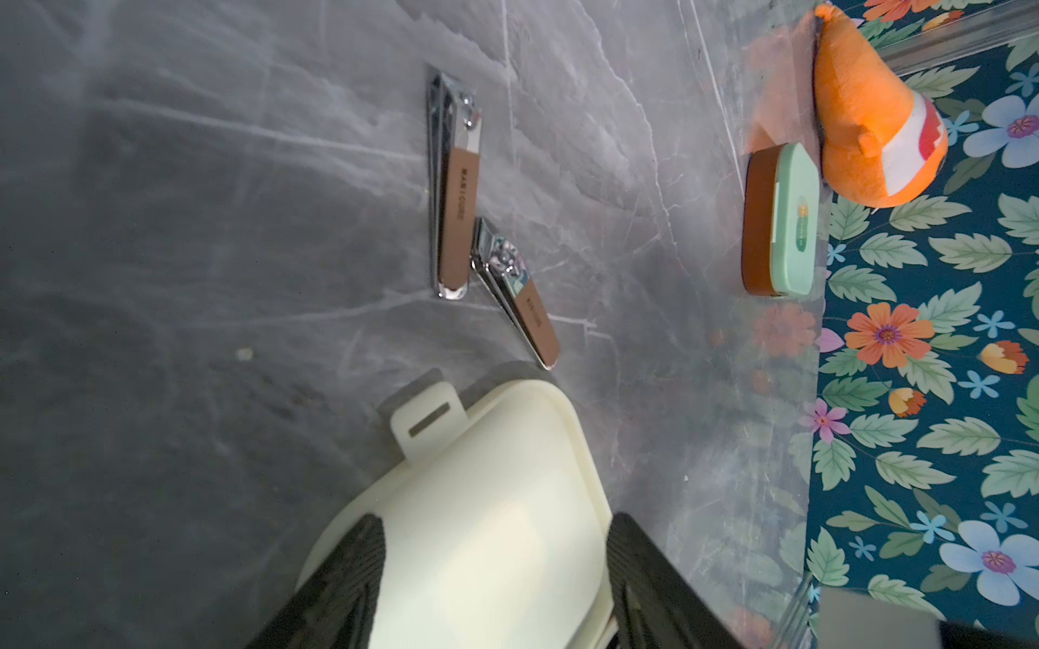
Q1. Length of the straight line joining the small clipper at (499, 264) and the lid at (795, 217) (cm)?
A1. about 29.0 centimeters

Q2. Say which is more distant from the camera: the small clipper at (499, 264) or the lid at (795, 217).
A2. the lid

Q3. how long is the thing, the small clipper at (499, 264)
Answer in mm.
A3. about 54 millimeters

